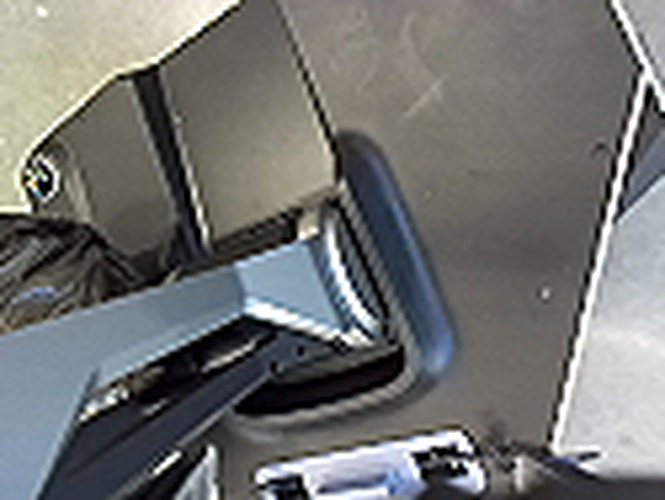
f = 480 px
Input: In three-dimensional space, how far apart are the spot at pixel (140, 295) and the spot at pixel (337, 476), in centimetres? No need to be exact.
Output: 31cm
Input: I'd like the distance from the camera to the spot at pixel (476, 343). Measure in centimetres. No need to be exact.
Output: 38cm
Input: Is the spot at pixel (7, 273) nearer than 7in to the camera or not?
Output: no
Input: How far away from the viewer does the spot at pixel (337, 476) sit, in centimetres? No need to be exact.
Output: 44cm
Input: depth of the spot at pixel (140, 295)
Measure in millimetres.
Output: 209mm
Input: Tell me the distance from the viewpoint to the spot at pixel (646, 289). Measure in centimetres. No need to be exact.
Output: 62cm
